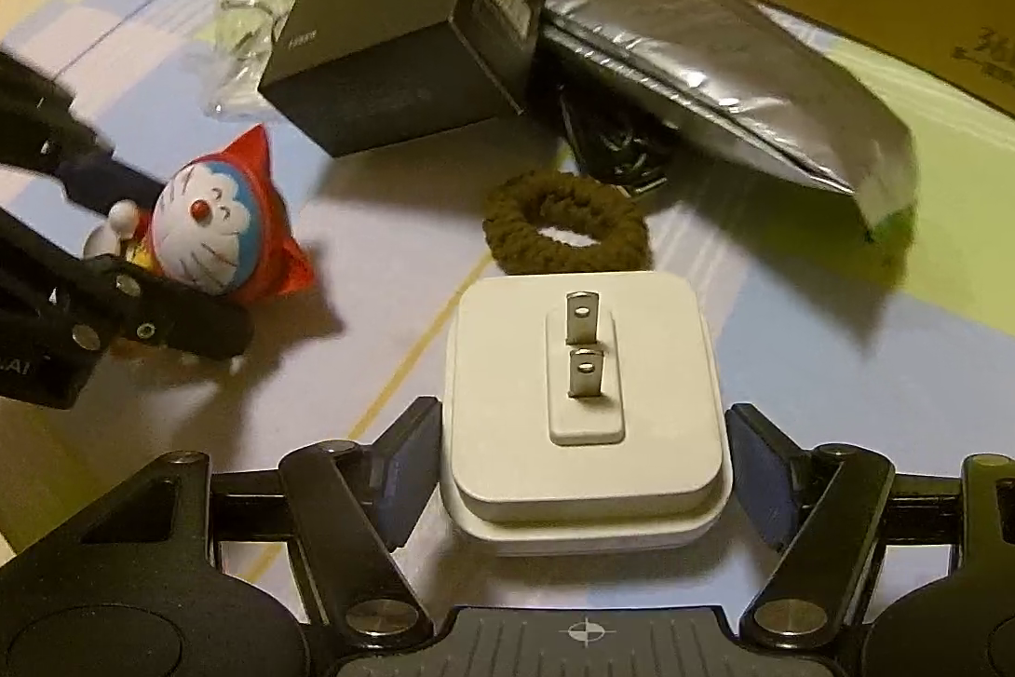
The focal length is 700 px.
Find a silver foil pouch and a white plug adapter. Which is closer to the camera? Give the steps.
Silver foil pouch: pixel (692, 52), depth ≈ 20.5 cm
White plug adapter: pixel (584, 430), depth ≈ 11.9 cm
Compare the depths: 11.9 < 20.5
Closer to the camera: white plug adapter
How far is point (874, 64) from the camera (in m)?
0.28
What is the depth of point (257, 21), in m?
0.27
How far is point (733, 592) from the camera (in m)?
0.15
